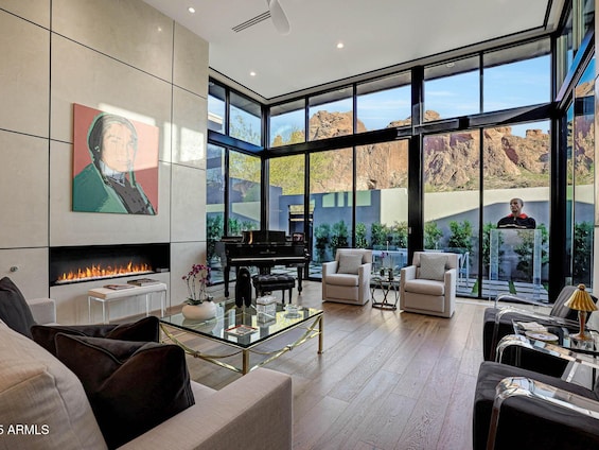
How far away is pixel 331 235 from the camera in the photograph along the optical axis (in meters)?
6.71

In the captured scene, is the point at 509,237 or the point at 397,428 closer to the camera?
the point at 397,428

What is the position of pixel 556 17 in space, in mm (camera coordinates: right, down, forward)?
(3679, -2968, 4142)

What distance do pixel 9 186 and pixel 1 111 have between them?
2.45 feet

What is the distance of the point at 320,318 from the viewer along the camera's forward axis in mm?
3055

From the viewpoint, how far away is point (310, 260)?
22.7 feet

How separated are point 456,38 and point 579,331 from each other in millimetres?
4618

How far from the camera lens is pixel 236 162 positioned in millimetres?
6811

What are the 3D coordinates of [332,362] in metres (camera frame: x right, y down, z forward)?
(0.32, 1.31, 2.86)

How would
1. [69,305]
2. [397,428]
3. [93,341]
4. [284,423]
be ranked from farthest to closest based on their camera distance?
[69,305] > [397,428] > [284,423] > [93,341]

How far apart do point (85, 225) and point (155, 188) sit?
1007 mm

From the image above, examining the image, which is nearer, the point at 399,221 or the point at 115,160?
the point at 115,160

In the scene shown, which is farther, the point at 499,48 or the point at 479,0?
the point at 499,48

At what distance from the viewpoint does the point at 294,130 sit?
23.4 ft

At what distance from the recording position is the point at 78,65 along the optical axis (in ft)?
12.2

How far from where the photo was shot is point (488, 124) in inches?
194

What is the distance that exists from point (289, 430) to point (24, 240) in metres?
3.60

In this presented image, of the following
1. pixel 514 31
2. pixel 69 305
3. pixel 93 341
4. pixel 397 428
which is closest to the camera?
pixel 93 341

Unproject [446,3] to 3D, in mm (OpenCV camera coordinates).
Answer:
(1970, -2945, 3926)

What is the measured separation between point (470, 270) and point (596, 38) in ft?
12.1

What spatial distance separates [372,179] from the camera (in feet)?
20.4

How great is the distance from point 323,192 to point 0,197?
5.10m

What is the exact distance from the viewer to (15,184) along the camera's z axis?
3.28 m
